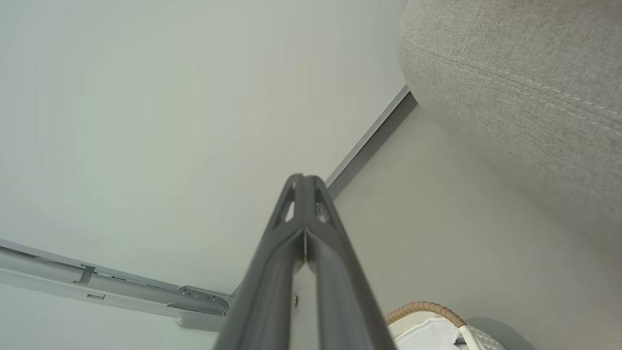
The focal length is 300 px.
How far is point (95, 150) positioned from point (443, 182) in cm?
69.8

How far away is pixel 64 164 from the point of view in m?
0.57

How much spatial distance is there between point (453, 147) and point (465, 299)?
0.28 m

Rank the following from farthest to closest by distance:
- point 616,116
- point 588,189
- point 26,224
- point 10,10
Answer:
point 26,224
point 10,10
point 588,189
point 616,116

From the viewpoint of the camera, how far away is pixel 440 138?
0.65 meters

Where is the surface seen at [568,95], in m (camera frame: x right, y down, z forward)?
(0.149, -0.046, 0.174)

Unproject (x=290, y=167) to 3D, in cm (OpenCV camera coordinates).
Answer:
(-5.0, -1.6, 72.8)

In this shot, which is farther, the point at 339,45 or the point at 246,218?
the point at 246,218

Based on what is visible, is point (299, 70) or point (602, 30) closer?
point (602, 30)

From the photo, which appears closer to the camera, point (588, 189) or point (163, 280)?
point (588, 189)

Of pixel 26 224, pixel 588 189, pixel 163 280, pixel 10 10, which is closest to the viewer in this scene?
pixel 588 189

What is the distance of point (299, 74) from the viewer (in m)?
0.60

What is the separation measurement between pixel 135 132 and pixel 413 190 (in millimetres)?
588

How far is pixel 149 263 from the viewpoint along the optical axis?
0.78 meters

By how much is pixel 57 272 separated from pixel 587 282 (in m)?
0.99

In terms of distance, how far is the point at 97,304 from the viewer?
64.9 centimetres

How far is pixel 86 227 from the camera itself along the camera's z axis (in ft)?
2.21

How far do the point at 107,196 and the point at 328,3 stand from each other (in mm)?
620

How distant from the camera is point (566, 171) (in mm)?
195

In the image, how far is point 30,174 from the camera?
0.56 m

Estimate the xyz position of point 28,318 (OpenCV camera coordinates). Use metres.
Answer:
(-0.552, 0.283, 0.545)

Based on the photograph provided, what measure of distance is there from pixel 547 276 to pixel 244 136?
0.56 metres

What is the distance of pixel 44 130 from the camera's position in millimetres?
523
